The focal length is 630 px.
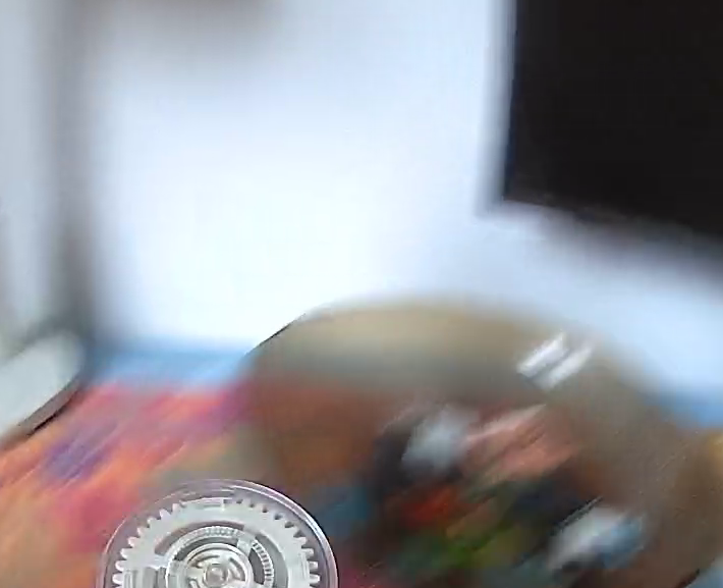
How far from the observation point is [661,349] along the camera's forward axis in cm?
55.9

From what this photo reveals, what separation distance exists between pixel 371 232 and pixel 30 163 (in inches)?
10.88

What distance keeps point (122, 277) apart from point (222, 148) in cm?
13.8

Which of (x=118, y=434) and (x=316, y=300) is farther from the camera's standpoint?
(x=316, y=300)

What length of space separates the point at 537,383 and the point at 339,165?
21.4cm

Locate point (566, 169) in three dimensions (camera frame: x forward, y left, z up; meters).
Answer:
(0.391, -0.134, 0.087)

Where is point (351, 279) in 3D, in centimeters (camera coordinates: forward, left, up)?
(51.7, 0.8, 1.2)

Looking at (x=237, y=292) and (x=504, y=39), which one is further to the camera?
(x=237, y=292)

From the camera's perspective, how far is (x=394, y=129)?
47.4 cm

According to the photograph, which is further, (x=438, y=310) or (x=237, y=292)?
(x=237, y=292)

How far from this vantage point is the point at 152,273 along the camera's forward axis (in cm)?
49.9

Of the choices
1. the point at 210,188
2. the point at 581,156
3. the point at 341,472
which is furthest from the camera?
the point at 210,188

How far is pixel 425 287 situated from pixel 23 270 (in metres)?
0.34

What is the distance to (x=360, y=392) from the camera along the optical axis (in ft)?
1.37

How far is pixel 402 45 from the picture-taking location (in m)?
0.45

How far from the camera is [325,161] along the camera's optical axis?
48.0cm

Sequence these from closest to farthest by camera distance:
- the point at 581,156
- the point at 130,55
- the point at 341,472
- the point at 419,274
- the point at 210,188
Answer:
the point at 341,472 < the point at 581,156 < the point at 130,55 < the point at 210,188 < the point at 419,274

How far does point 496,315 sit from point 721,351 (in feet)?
0.98

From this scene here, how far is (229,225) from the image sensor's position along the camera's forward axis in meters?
0.49

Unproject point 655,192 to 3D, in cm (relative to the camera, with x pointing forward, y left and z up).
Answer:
(39.8, -20.2, 8.2)

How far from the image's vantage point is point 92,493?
321 millimetres

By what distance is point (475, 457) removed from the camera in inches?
14.45

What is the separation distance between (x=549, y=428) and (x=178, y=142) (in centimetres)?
33.4
